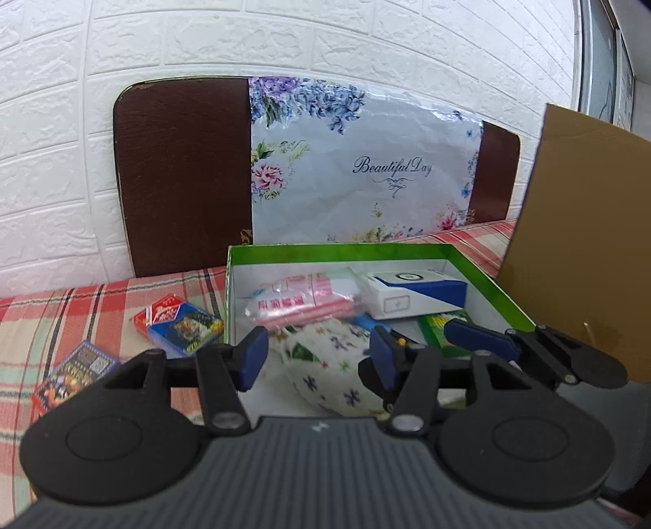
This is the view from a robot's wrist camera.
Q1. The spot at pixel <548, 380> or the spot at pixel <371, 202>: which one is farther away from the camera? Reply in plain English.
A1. The spot at pixel <371, 202> is more distant.

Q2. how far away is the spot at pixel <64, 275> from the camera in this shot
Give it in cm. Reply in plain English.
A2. About 32.1 centimeters from the camera.

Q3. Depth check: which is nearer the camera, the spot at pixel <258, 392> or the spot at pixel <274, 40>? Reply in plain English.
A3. Should be the spot at pixel <258, 392>.

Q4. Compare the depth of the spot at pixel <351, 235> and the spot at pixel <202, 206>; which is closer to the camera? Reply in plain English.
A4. The spot at pixel <202, 206>, it seems.

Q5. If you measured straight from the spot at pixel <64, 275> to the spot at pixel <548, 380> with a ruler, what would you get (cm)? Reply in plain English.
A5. It comes to 52.4 centimeters.

